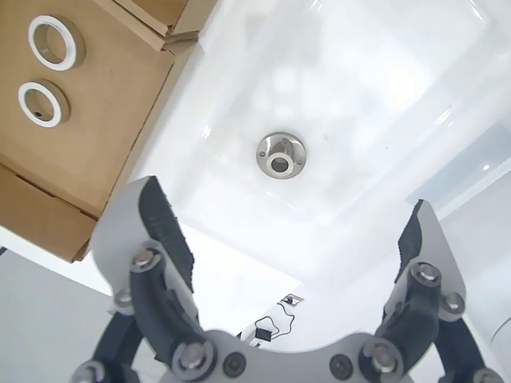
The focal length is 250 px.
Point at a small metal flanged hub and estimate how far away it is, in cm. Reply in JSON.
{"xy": [280, 152], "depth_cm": 26.0}
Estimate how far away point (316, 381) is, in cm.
5.6
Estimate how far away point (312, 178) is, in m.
0.303
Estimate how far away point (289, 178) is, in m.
0.302
